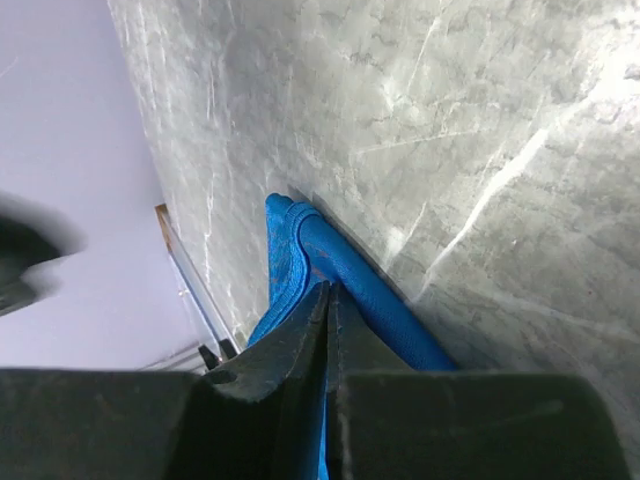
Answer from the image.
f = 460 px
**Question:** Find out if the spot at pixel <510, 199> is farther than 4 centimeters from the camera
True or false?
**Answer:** True

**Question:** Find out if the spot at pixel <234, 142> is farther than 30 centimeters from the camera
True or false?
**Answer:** False

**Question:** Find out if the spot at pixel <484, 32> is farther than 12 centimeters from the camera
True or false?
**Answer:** False

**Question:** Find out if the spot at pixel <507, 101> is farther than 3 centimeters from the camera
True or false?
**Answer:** True

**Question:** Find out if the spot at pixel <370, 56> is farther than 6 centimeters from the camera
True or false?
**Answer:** True

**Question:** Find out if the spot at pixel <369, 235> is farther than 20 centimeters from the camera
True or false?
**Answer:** False

